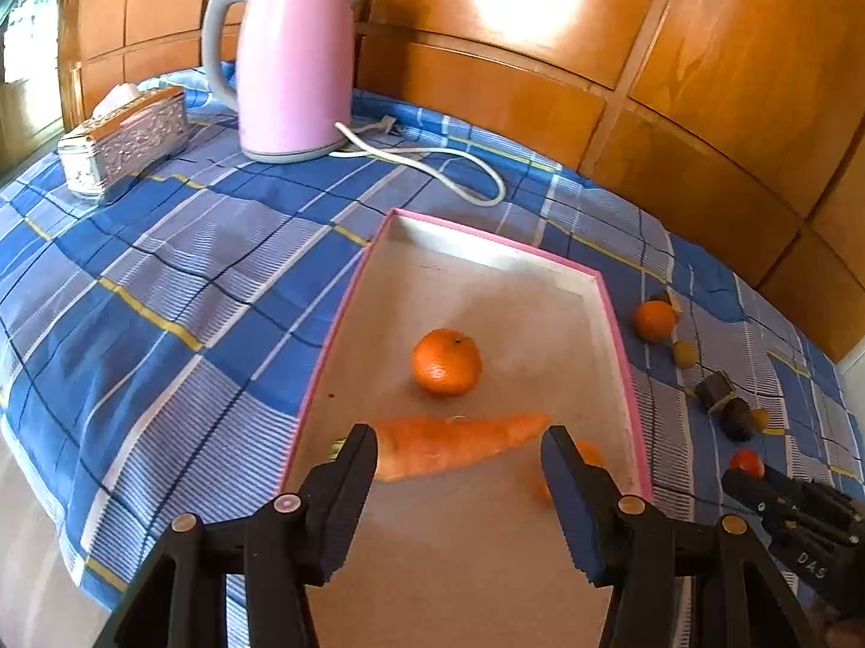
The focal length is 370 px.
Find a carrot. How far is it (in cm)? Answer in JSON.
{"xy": [416, 446], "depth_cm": 16.1}
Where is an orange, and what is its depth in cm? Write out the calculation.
Pixel: (445, 362)
Edges: (412, 361), (481, 361)
Apparent span = 481 - 412 = 69 px
True span ≈ 3.7 cm
Depth = focal length * true span / apparent span = 370 * 3.7 / 69 = 19.8 cm
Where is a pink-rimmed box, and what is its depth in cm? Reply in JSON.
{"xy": [459, 589], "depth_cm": 14.7}
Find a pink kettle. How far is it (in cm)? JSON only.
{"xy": [296, 41], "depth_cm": 25.8}
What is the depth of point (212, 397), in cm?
17.6
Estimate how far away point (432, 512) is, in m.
0.170
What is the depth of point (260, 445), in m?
0.172
